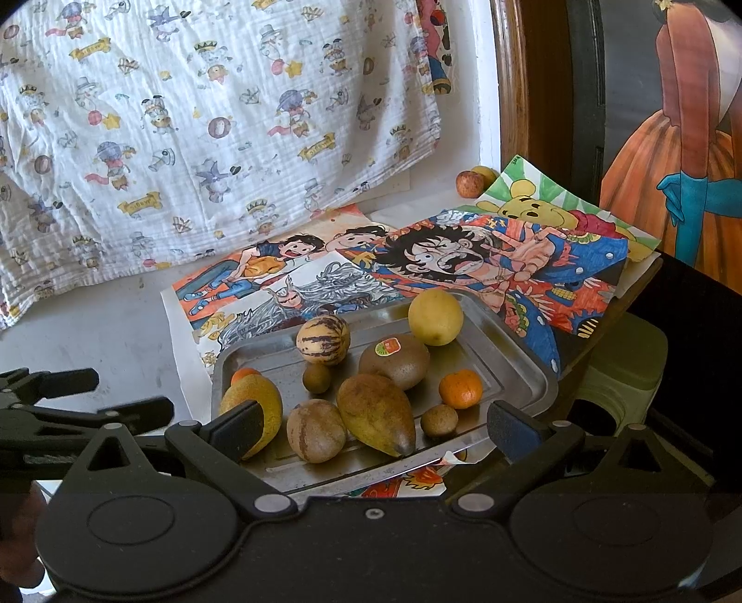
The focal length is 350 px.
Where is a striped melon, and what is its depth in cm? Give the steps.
Location: (323, 337)
Opposite edges: (296, 335), (349, 342)
Size in pixels = sqrt((349 - 296)^2 + (342 - 335)^2) = 53 px
True size: about 5.2 cm
Distance from the camera = focal length * true size / size in pixels = 350 * 5.2 / 53 = 34.3 cm
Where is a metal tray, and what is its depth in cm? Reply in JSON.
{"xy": [485, 346], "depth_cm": 34.6}
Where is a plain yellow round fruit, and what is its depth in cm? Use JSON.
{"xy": [488, 172], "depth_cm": 73.3}
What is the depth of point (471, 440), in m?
0.246
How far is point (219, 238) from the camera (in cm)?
53.1
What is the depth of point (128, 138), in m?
0.372
